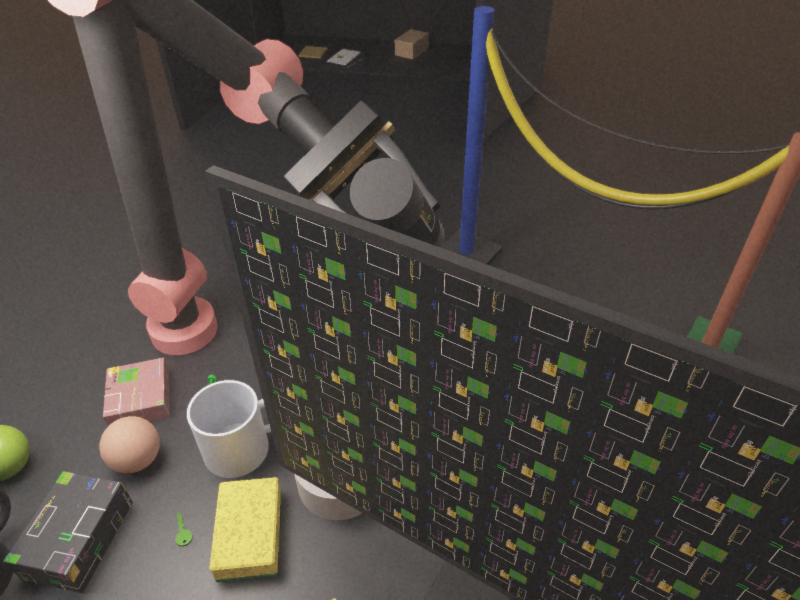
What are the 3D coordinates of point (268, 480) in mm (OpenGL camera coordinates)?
(-151, -207, -743)

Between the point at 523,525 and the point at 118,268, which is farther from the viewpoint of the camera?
the point at 118,268

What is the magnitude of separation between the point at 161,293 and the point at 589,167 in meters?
0.849

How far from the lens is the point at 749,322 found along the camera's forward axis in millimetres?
961

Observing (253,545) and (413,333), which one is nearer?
(413,333)

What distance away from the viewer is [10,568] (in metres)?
0.675

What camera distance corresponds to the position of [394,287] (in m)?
0.389

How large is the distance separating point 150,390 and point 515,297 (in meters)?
0.646

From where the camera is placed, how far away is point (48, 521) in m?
0.695

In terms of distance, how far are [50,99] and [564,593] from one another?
1.565 meters

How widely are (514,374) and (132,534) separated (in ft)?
1.824

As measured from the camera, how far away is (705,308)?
3.228 ft

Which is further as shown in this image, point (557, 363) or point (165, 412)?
point (165, 412)

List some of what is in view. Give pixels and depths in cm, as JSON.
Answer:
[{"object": "box", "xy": [70, 532], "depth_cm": 68.5}, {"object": "bottle", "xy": [395, 201], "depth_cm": 58.0}]

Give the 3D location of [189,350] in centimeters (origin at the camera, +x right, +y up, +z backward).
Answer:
(-30.0, -7.2, -92.3)

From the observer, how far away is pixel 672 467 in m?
0.355

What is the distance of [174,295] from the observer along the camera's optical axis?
33.71 inches

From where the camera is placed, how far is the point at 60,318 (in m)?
0.987
